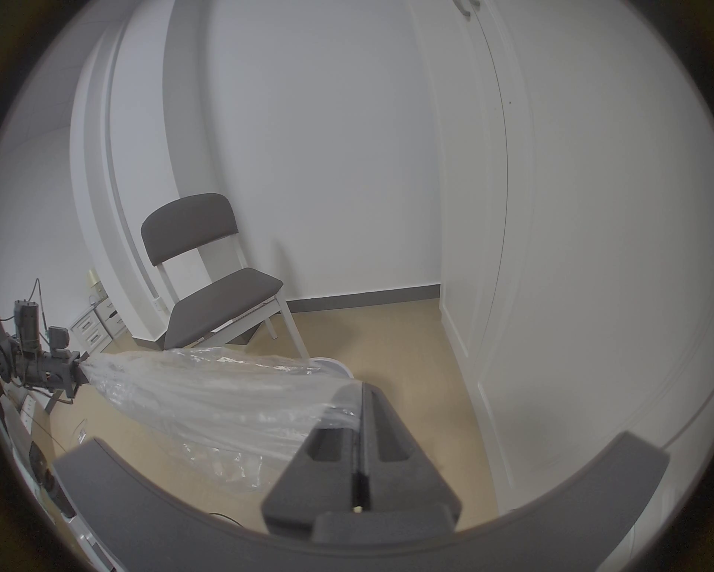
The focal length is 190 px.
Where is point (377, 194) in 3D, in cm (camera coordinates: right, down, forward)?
(9.5, -42.5, 83.5)

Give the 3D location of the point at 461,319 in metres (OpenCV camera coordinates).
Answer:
(0.353, 0.112, 0.593)

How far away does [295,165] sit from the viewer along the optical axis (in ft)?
2.575

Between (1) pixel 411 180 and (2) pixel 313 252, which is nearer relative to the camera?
(1) pixel 411 180

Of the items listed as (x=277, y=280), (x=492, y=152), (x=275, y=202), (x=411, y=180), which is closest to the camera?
(x=492, y=152)

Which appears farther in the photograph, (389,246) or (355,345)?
(389,246)

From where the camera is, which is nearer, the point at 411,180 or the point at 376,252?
the point at 411,180

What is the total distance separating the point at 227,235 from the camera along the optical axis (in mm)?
705

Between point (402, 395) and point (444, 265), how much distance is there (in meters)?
0.514

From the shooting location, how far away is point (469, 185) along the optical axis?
15.85 inches

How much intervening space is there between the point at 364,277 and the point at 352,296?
0.465ft

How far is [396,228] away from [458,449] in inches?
35.95

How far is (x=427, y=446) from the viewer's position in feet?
1.467

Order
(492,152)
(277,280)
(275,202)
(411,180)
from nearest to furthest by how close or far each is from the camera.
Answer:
(492,152) → (277,280) → (411,180) → (275,202)

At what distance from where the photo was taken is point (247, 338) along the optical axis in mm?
1001

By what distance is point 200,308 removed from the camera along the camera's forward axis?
0.498 metres

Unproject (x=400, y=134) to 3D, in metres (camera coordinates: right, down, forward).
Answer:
(0.191, -0.660, 0.690)

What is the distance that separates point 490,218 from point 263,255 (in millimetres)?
1065

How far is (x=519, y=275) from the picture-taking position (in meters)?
0.278

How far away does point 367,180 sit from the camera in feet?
2.644

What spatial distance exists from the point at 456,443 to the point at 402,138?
114.7 cm

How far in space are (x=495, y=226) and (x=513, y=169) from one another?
0.411ft

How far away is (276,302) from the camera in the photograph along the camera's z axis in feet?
1.912
